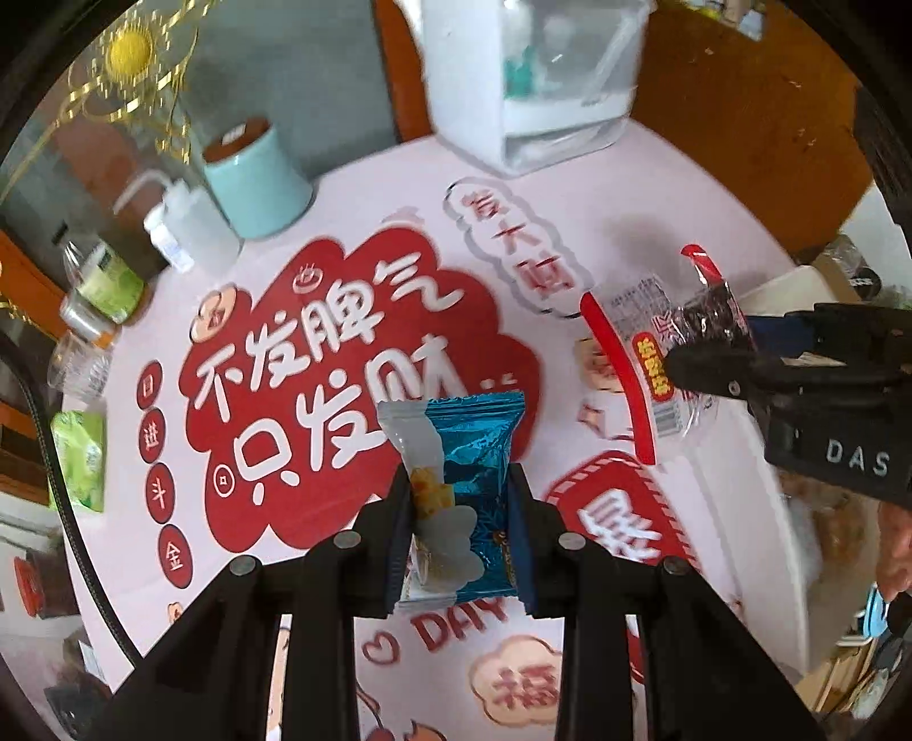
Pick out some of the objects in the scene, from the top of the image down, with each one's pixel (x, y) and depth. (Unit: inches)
- light blue canister: [261, 191]; 12.0 in
- white squeeze bottle: [187, 227]; 11.0 in

